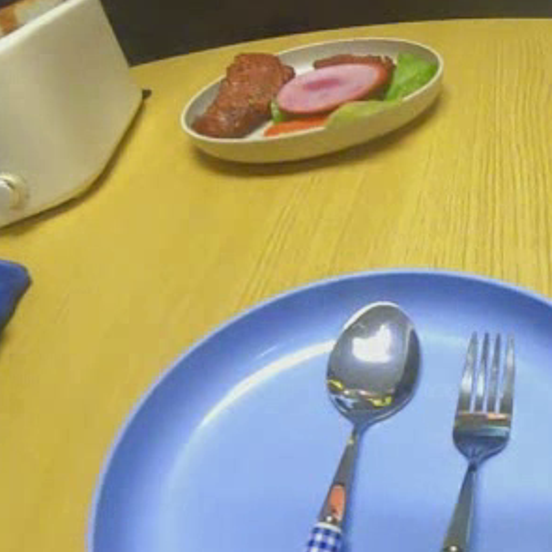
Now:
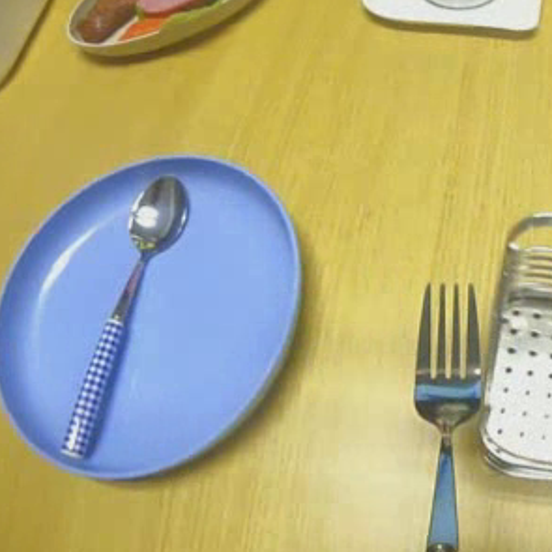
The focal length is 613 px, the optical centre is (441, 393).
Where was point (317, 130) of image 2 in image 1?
out of view
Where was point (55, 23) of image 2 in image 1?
[156, 125]
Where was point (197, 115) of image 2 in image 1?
[395, 238]
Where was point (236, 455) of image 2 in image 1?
out of view
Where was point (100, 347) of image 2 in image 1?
out of view
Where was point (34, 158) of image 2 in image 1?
[145, 280]
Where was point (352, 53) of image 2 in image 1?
out of view
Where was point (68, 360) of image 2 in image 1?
out of view
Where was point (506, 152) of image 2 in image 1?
out of view
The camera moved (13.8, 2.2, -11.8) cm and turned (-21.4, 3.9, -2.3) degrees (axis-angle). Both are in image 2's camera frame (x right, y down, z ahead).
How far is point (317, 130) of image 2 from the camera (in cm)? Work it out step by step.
In image 1: out of view, so can't triangulate
Depth ≈ 36.2 cm
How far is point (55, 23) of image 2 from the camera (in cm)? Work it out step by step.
In image 1: (156, 125)
Lens distortion: too large to triangulate
Depth ≈ 44.1 cm
